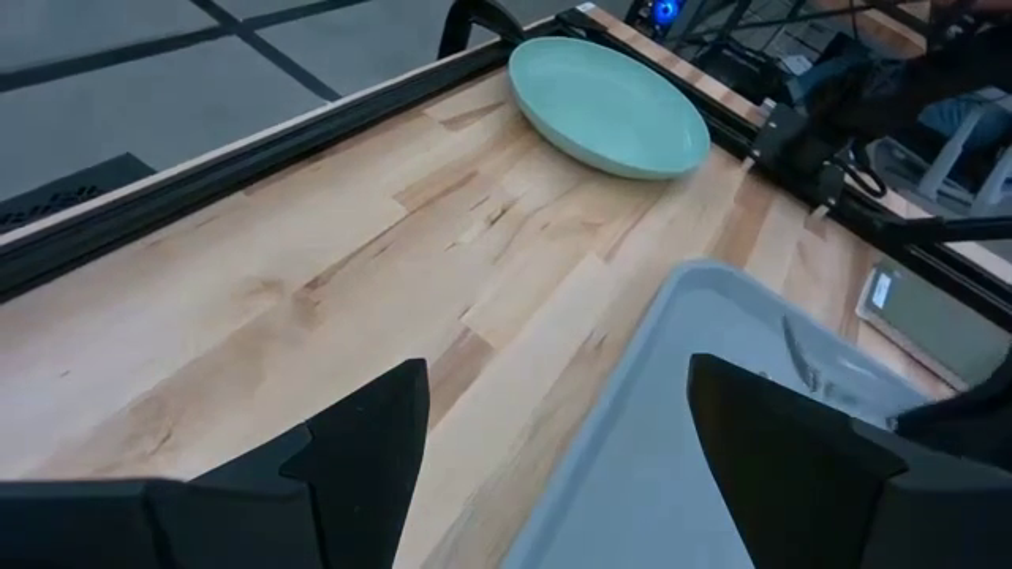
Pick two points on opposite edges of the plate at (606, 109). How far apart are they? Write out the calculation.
Physical size ≈ 24.6 cm
Opposite edges: (510, 62), (704, 159)
Size in pixels = √((704 − 510)² + (159 − 62)²) = 217 px
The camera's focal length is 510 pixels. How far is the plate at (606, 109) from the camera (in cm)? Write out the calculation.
Depth = focal length × physical size ÷ size in pixels = 510 × 24.6 ÷ 217 = 57.8 cm
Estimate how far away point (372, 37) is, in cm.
229.5
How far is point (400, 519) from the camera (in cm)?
8.8
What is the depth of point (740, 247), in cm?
55.0
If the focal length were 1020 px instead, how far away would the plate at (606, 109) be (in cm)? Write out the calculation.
Depth = focal length × physical size ÷ size in pixels = 1020 × 24.6 ÷ 217 = 115.6 cm
